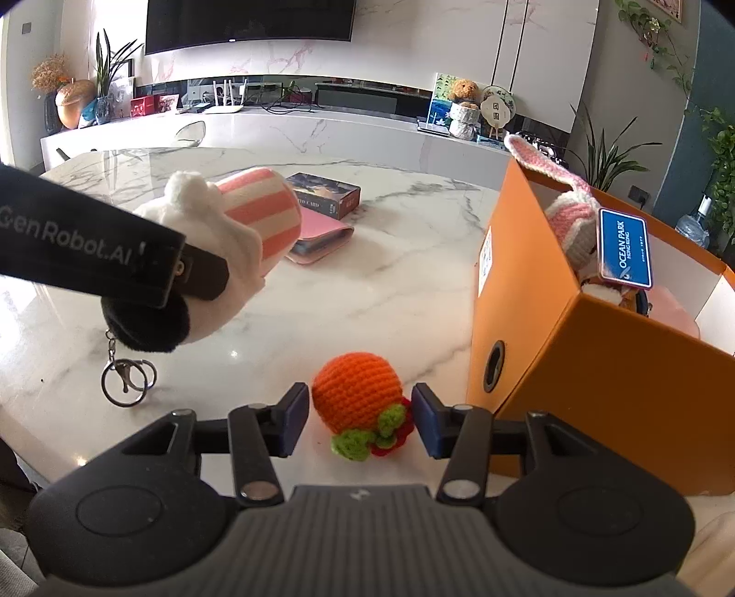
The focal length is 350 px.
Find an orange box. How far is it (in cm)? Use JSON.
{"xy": [597, 358], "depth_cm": 10.2}
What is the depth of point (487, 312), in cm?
21.8
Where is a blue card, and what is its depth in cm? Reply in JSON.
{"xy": [625, 248], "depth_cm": 17.0}
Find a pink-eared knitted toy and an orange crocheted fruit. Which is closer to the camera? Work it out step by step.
Pink-eared knitted toy: pixel (570, 216), depth ≈ 19.1 cm
Orange crocheted fruit: pixel (356, 395), depth ≈ 13.0 cm
Depths: 13.0 < 19.1
Closer: orange crocheted fruit
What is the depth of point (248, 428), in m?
0.081
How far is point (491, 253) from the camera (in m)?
0.254
